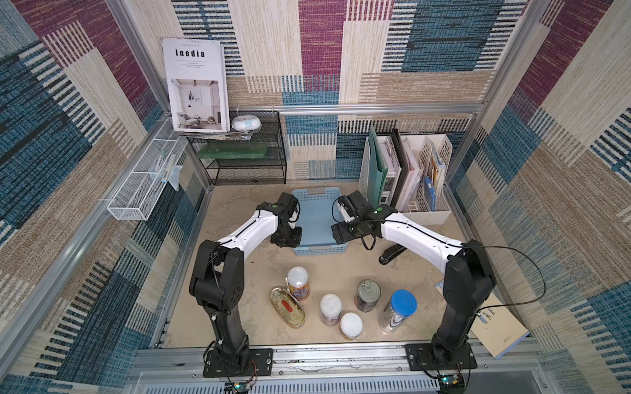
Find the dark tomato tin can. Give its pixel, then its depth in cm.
(369, 292), 78.4 cm
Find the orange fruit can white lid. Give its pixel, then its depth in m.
(351, 323), 0.759 m
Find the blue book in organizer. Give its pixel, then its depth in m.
(428, 181), 0.976 m
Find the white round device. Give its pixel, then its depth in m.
(242, 122), 0.884 m
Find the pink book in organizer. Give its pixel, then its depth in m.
(409, 193), 0.993 m
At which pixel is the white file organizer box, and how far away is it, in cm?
(412, 171), 83.9 cm
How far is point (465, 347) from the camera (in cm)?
76.8
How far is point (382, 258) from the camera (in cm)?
94.6
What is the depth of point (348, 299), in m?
0.861
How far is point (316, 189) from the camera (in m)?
1.092
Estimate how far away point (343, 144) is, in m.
1.118
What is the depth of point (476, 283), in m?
0.497
